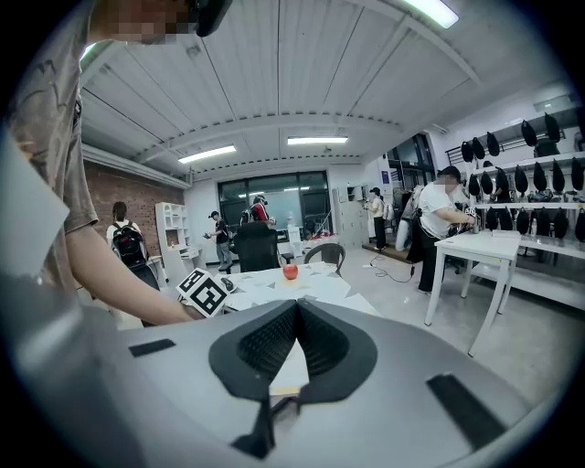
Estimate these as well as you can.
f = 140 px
Quick sanity check: the point at <375, 175> more than 2.7 m out from the camera?
Yes.

Give me the depth of the point at <382, 218>. Give it in m.
Its depth is about 2.95 m.

please estimate depth for the point at <275, 129>
Give it in m.
It's about 2.37 m away.

